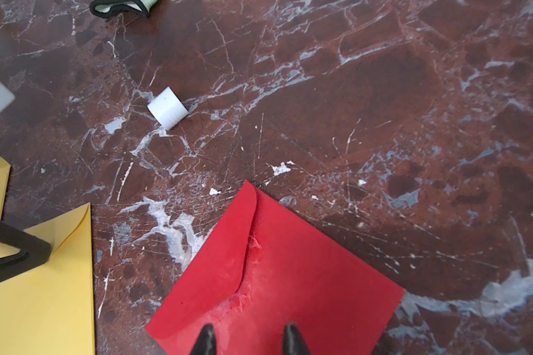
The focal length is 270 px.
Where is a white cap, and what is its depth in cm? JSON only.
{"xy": [168, 110], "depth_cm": 20.3}
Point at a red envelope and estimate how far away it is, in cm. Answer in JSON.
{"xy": [270, 274], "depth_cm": 16.0}
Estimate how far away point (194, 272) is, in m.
0.173
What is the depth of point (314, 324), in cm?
14.7
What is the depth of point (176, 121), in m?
0.212
